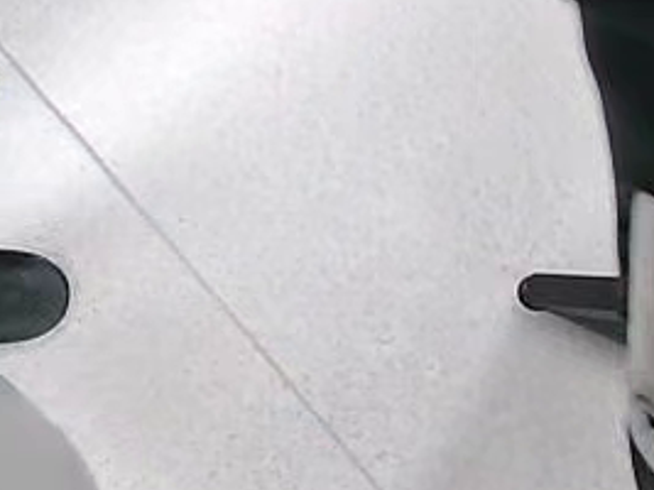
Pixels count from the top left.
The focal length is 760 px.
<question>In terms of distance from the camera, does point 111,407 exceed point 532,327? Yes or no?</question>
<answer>No.</answer>
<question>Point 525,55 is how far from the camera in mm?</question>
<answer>809 mm.</answer>
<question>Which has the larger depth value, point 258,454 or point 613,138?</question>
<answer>Point 258,454.</answer>
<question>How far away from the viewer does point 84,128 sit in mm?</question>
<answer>637 mm.</answer>
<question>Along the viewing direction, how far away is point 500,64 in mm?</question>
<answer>796 mm.</answer>
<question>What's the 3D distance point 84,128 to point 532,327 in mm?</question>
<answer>461 mm.</answer>
